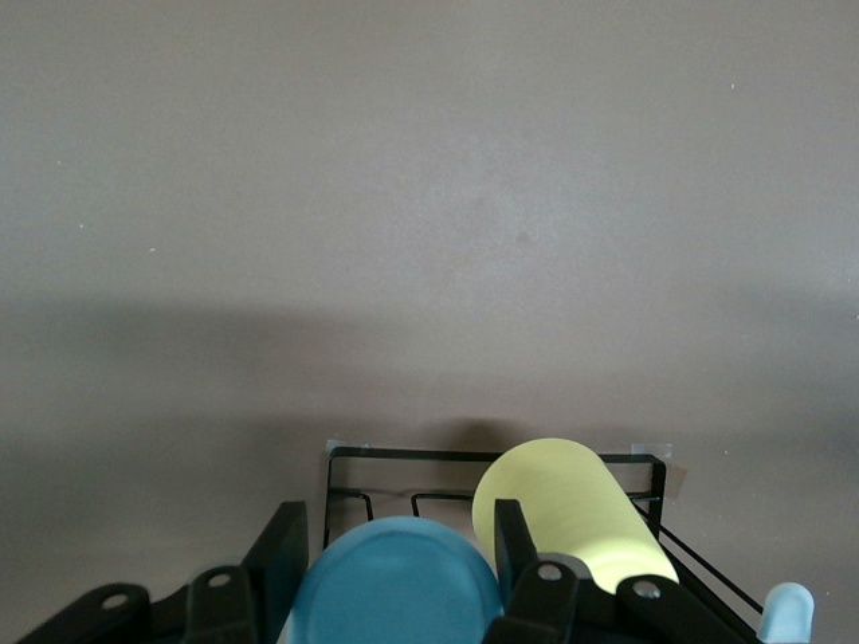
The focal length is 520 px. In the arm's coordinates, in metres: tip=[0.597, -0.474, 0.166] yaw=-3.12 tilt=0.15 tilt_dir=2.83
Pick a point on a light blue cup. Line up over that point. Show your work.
Light blue cup: at (396, 584)
Going straight down, the gripper lands at: (401, 524)
Error right in the picture ~ -0.005 m
Error up in the picture ~ 0.006 m, after correcting for the viewing angle (in raw pixels, the point is below the landing spot)
Picture right, in the arm's axes = (cos(yaw), sin(yaw)) = (cos(-3.12), sin(-3.12)) = (-1.000, -0.022)
Picture up, in the arm's axes = (-sin(yaw), cos(yaw)) = (0.022, -1.000)
Move = error right * picture right + error up * picture up = -0.005 * (-1.000, -0.022) + 0.006 * (0.022, -1.000) = (0.005, -0.006) m
Target = tip + move = (0.597, -0.474) + (0.005, -0.006) = (0.602, -0.480) m
Distance to move = sqrt(0.005**2 + (-0.006)**2) = 0.008 m
Lined up before moving (within 0.02 m)? 0.008 < 0.02, so yes
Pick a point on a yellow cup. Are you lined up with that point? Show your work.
Yellow cup: at (571, 510)
Going straight down, the gripper lands at: (401, 524)
Error right in the picture ~ 0.073 m
Error up in the picture ~ -0.022 m, after correcting for the viewing angle (in raw pixels, the point is above the landing spot)
Picture right, in the arm's axes = (cos(yaw), sin(yaw)) = (cos(-3.12), sin(-3.12)) = (-1.000, -0.022)
Picture up, in the arm's axes = (-sin(yaw), cos(yaw)) = (0.022, -1.000)
Move = error right * picture right + error up * picture up = 0.073 * (-1.000, -0.022) + (-0.022) * (0.022, -1.000) = (-0.073, 0.020) m
Target = tip + move = (0.597, -0.474) + (-0.073, 0.020) = (0.524, -0.454) m
Distance to move = sqrt((-0.073)**2 + 0.020**2) = 0.076 m
Lined up (within 0.02 m)? 0.076 >= 0.02, so no
